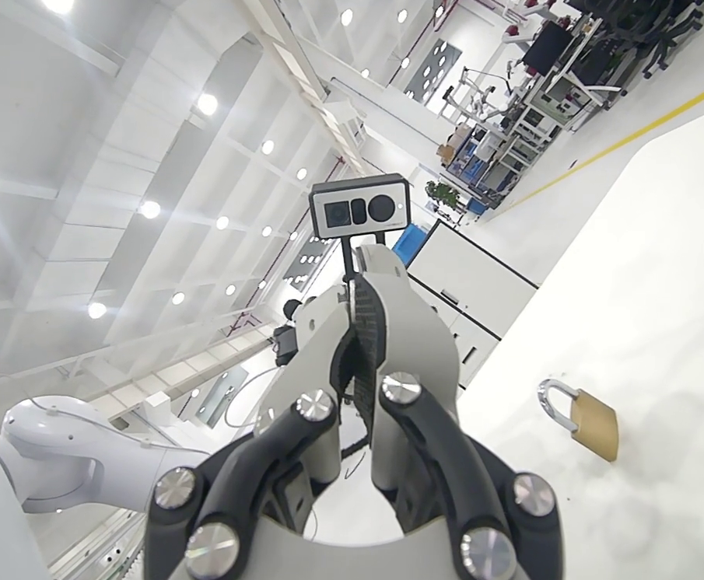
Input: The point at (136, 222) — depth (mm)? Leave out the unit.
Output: 4377
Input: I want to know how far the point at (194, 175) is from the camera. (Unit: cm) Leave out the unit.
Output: 458.2
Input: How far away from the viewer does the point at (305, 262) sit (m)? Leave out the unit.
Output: 7.074
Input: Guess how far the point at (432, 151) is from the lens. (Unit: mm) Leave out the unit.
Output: 5608
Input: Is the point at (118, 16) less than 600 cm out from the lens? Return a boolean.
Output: true
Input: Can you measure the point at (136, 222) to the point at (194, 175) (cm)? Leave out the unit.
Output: 92.0
